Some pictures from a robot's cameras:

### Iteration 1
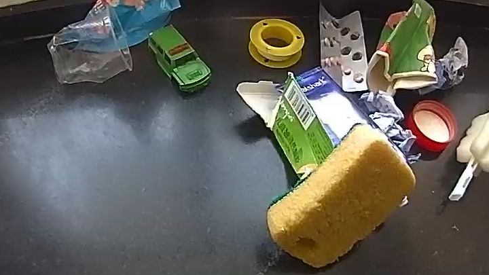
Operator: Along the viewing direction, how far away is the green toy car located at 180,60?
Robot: I'd estimate 388 mm.
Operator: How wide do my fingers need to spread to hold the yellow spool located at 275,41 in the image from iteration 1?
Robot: About 57 mm.

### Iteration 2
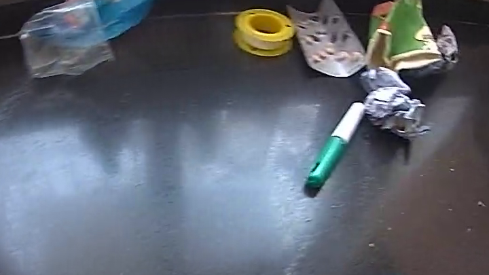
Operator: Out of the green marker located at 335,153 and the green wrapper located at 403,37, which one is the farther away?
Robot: The green wrapper, I'd say.
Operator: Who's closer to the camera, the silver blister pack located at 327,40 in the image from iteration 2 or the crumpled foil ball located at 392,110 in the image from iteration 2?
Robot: Looks like the crumpled foil ball.
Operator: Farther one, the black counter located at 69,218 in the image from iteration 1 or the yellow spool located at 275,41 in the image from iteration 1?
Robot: The yellow spool is the farther one.
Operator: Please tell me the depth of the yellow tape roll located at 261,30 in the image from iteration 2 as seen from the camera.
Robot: About 401 mm from the camera.
